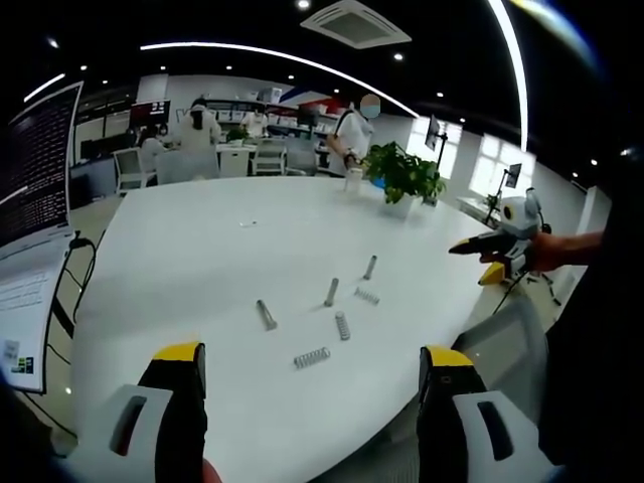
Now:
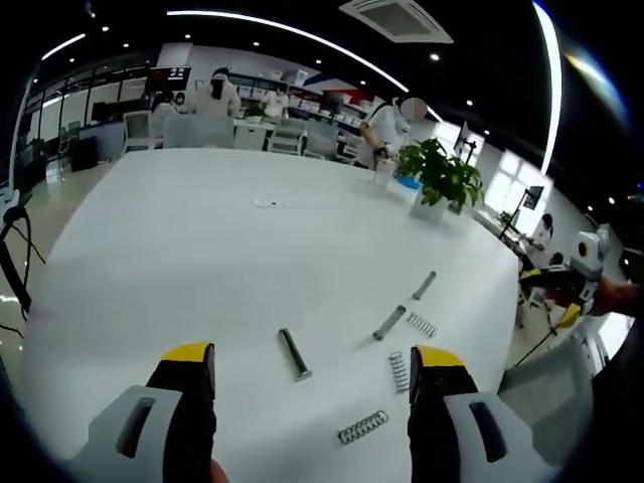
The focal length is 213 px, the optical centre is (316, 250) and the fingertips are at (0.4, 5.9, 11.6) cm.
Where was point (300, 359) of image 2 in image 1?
[270, 316]
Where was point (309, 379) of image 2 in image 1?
[277, 329]
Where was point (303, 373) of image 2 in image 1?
[271, 324]
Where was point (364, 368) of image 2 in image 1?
[316, 323]
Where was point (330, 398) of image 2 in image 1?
[290, 340]
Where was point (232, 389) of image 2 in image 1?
[224, 346]
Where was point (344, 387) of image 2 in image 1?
[300, 334]
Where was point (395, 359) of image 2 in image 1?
[341, 318]
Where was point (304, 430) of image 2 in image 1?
[272, 358]
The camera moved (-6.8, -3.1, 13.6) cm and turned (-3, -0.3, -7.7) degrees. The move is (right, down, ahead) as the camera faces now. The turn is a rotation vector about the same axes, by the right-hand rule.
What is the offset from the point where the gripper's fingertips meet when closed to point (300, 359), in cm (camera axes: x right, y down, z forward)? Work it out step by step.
Same point in image 1: (270, 316)
Lens distortion: too large to triangulate
Depth ~ 19.2 cm
Right of the camera ~ -1.6 cm
Down from the camera ~ 10.8 cm
Offset = (right, down, depth) - fingertips = (-1.6, 10.8, 19.2) - (0.4, 5.9, 11.6) = (-2.0, 4.9, 7.6) cm
Between the fingers? no
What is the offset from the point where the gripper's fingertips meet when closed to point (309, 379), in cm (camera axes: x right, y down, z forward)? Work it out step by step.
Same point in image 1: (277, 329)
Lens distortion: too large to triangulate
Depth ~ 18.4 cm
Right of the camera ~ -0.7 cm
Down from the camera ~ 12.8 cm
Offset = (right, down, depth) - fingertips = (-0.7, 12.8, 18.4) - (0.4, 5.9, 11.6) = (-1.1, 6.9, 6.8) cm
Between the fingers? no
